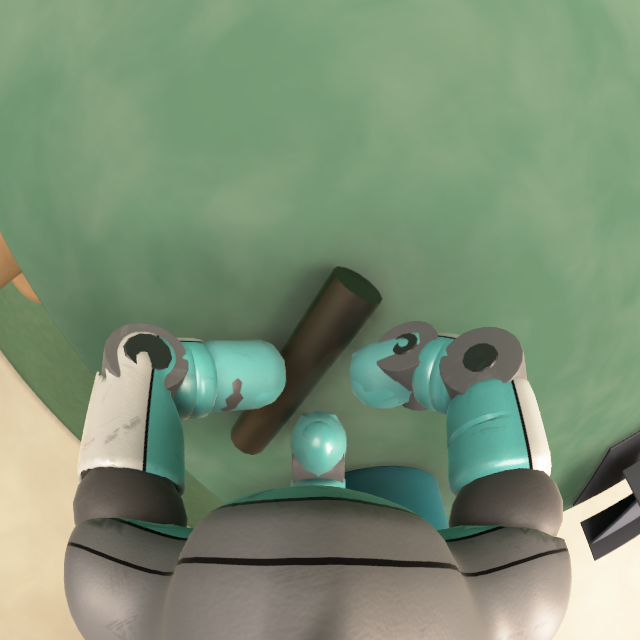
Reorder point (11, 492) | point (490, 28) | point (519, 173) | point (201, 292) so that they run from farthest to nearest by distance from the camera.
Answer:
point (11, 492) > point (201, 292) > point (519, 173) > point (490, 28)

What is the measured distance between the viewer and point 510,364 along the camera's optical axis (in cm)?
6.8

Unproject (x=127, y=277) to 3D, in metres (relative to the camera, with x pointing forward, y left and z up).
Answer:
(0.118, 0.080, 0.018)

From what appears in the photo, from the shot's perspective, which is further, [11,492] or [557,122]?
[11,492]

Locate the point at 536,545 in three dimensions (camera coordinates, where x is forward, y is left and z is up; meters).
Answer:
(0.035, -0.035, -0.036)

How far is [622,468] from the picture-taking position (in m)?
0.240

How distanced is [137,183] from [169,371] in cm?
7.2

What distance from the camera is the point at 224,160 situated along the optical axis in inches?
3.74

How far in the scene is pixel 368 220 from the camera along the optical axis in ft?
0.351

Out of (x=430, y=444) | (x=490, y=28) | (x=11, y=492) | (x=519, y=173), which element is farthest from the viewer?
(x=11, y=492)

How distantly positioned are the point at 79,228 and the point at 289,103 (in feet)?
0.315

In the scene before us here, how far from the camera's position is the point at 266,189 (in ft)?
0.332

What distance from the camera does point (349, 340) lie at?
11.4cm

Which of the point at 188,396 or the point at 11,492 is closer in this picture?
the point at 188,396

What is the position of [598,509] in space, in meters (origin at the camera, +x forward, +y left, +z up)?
(1.314, -1.825, -1.242)

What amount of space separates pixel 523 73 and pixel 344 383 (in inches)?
5.86

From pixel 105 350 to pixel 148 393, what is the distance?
0.016m

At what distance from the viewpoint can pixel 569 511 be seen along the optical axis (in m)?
1.424

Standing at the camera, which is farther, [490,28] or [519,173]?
[519,173]

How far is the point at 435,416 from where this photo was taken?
16.3 cm

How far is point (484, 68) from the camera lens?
7.5cm

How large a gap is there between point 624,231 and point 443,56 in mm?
116

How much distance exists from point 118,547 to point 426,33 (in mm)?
146
